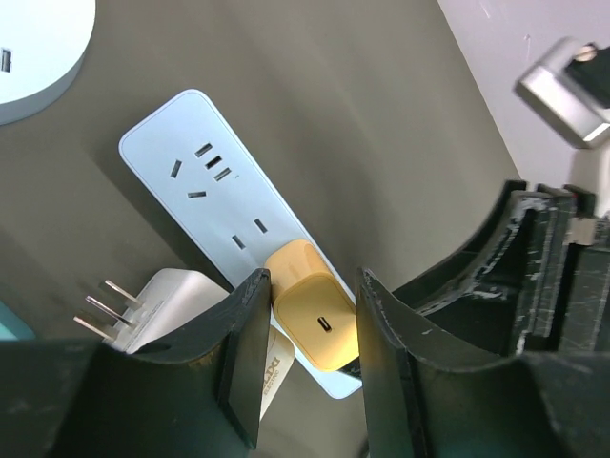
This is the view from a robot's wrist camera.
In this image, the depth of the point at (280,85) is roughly 8.8 inches.
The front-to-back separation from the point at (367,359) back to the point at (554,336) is 1.2 inches.
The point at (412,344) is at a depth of 2.9 inches.
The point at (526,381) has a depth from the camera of 1.3 inches.
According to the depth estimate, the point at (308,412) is 8.7 inches from the camera.
